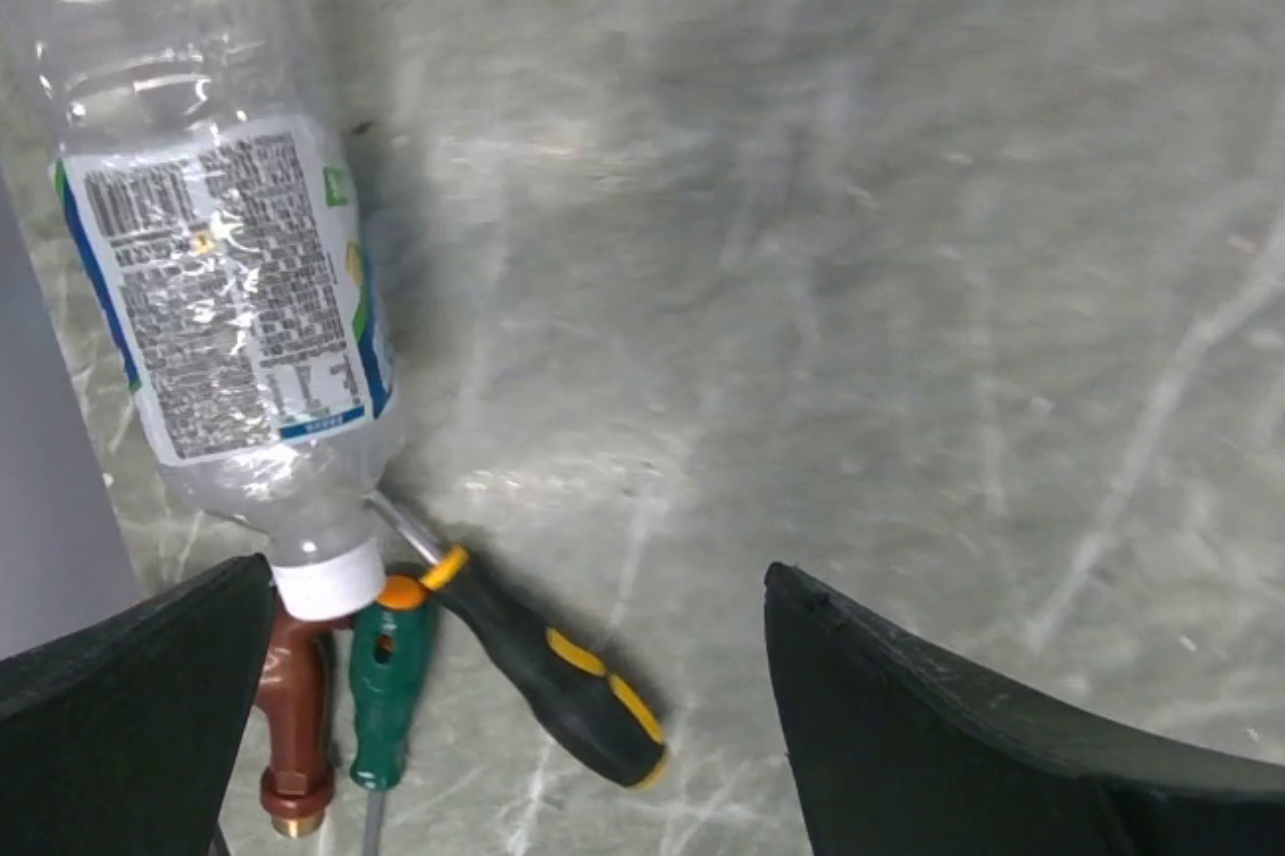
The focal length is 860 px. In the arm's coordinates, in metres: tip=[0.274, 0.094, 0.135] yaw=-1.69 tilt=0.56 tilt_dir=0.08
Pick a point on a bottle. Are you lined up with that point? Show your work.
Bottle: at (177, 84)
Spot straight below the gripper: (581, 408)
Error right in the picture: about -0.088 m
Error up in the picture: about 0.086 m
Picture right, in the arm's axes = (cos(yaw), sin(yaw)) = (cos(-1.69), sin(-1.69)) = (-0.119, -0.993)
Picture up, in the arm's axes = (-sin(yaw), cos(yaw)) = (0.993, -0.119)
Move = error right * picture right + error up * picture up = -0.088 * (-0.119, -0.993) + 0.086 * (0.993, -0.119) = (0.096, 0.077) m
Goal = tip + move = (0.274, 0.094) + (0.096, 0.077) = (0.370, 0.171) m
Distance to move = sqrt(0.096^2 + 0.077^2) = 0.123 m
Lined up (within 0.02 m)? 0.123 >= 0.02, so no
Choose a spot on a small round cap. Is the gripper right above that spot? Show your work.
Small round cap: at (327, 589)
Spot straight below the gripper: (581, 408)
Error right in the picture: about -0.065 m
Error up in the picture: about -0.042 m
Picture right, in the arm's axes = (cos(yaw), sin(yaw)) = (cos(-1.69), sin(-1.69)) = (-0.119, -0.993)
Picture up, in the arm's axes = (-sin(yaw), cos(yaw)) = (0.993, -0.119)
Move = error right * picture right + error up * picture up = -0.065 * (-0.119, -0.993) + (-0.042) * (0.993, -0.119) = (-0.034, 0.070) m
Goal = tip + move = (0.274, 0.094) + (-0.034, 0.070) = (0.240, 0.164) m
Distance to move = sqrt((-0.034)^2 + 0.070^2) = 0.078 m
Lined up (within 0.02 m)? 0.078 >= 0.02, so no
